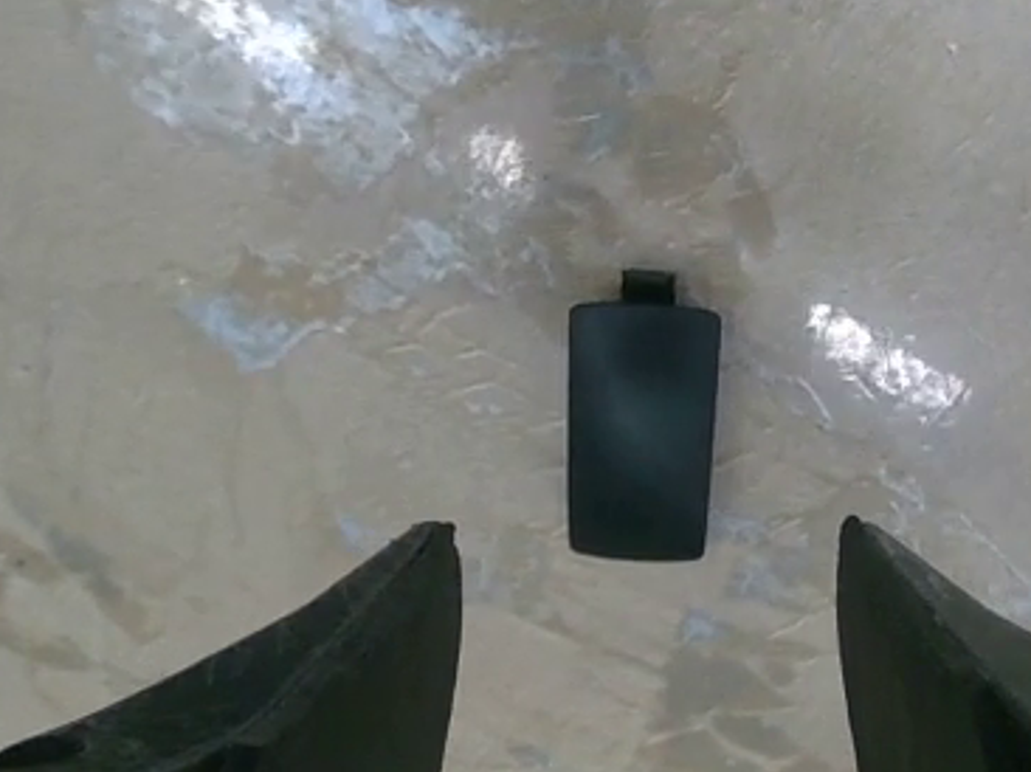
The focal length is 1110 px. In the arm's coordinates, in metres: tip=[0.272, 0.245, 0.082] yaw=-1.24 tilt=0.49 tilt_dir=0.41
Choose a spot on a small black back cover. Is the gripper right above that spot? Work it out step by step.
Small black back cover: at (643, 350)
Going straight down, the gripper lands at: (661, 396)
Error right in the image ≈ -0.003 m
Error up in the image ≈ 0.009 m
Image right, in the arm's axes = (cos(yaw), sin(yaw)) = (cos(-1.24), sin(-1.24)) = (0.325, -0.946)
Image up, in the arm's axes = (-sin(yaw), cos(yaw)) = (0.946, 0.325)
Move = error right × image right + error up × image up = -0.003 × (0.325, -0.946) + 0.009 × (0.946, 0.325) = (0.008, 0.006) m
Goal = tip + move = (0.272, 0.245) + (0.008, 0.006) = (0.280, 0.251) m
Distance to move = √(0.008² + 0.006²) = 0.010 m
Lined up (within 0.02 m)? 0.010 < 0.02, so yes
